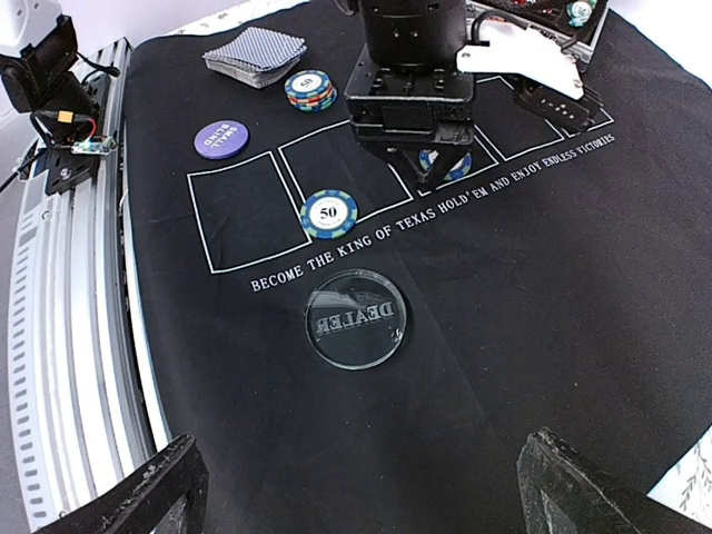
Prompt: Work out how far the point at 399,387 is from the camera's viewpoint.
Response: It's about 0.208 metres away.

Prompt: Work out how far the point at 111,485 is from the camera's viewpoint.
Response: It's about 0.187 metres away.

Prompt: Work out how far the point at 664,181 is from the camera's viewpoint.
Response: It's about 0.259 metres away.

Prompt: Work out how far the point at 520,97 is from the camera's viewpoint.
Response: It's about 0.191 metres away.

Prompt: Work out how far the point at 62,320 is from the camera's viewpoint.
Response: It's about 0.241 metres away.

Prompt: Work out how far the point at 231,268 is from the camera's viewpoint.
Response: It's about 0.243 metres away.

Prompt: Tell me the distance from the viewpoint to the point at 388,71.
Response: About 0.186 metres from the camera.

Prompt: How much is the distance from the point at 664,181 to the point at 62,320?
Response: About 0.527 metres.

